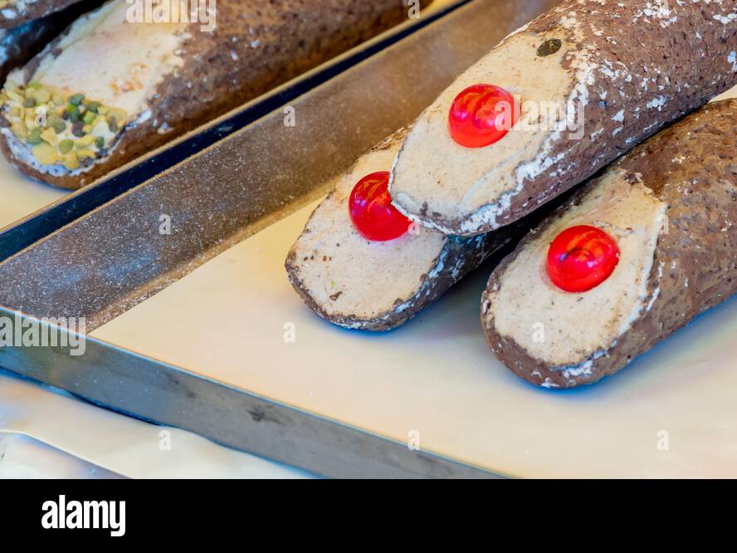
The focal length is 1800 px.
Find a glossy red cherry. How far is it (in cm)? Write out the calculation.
Position in the image: (582, 258)
Edge pixels: (550, 276), (613, 240)
Apparent span = √((613 − 550)² + (276 − 240)²) = 73 px
Real span ≈ 2.0 cm
Depth = focal length × real span ÷ apparent span = 1800 × 2.0 ÷ 73 = 49.3 cm
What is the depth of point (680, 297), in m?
0.506
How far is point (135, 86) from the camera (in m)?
0.606
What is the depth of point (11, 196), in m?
0.604
